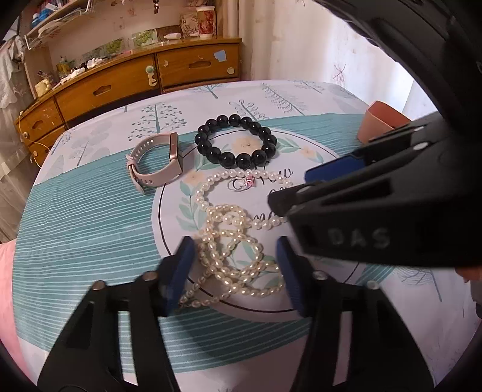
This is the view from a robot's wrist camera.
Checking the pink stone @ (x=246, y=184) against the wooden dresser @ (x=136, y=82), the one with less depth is the pink stone.
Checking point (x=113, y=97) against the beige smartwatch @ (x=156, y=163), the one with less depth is the beige smartwatch @ (x=156, y=163).
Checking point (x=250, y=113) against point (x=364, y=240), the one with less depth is point (x=364, y=240).
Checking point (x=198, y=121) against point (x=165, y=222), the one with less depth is point (x=165, y=222).
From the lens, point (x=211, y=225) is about 0.142 m away.
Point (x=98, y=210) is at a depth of 0.144 m.
